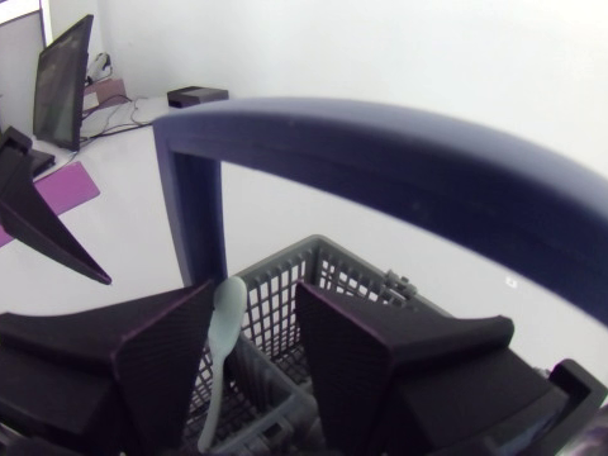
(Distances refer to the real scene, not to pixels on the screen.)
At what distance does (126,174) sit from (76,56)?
0.413 meters

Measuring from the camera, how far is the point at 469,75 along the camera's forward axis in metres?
0.434

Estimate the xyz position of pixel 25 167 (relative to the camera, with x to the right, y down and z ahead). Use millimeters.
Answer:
(-128, -27, 85)

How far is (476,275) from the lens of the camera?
307 millimetres

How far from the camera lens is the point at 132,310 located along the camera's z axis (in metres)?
0.068

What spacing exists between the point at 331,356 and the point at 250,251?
25.2cm

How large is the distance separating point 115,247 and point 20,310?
0.524ft

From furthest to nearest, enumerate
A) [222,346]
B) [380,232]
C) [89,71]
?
[89,71] > [380,232] > [222,346]

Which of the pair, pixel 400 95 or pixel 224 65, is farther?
pixel 224 65

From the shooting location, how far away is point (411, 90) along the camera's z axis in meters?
0.533

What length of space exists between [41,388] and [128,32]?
194.1 cm

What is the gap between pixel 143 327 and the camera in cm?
5.7

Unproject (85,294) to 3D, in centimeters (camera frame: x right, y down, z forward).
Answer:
(-23.8, 7.9, 24.6)

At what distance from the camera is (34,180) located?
45.1cm

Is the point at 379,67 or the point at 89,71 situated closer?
the point at 379,67

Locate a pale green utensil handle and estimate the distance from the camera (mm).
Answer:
(224,337), 134 mm

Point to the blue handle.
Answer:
(397,166)

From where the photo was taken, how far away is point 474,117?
47.0 centimetres

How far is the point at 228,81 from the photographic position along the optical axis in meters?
0.884
